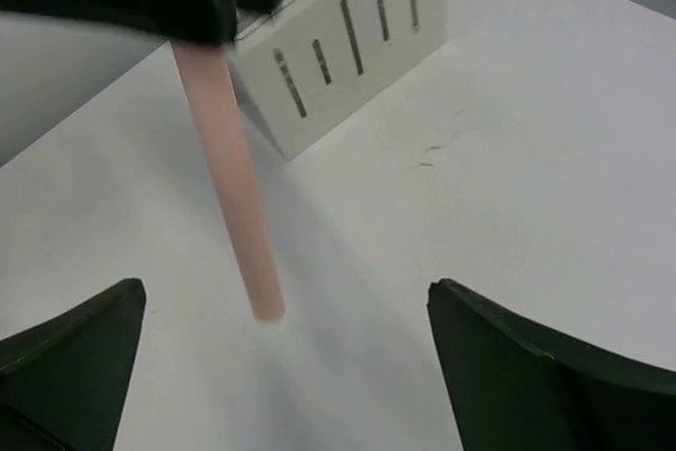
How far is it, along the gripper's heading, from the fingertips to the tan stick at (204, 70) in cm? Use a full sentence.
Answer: Along the gripper's pointing direction, the tan stick lies ahead of the fingertips by 2.4 cm.
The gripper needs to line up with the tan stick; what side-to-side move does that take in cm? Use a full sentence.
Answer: I need to move sideways to line up with the tan stick, and the move is 1.9 cm to the left.
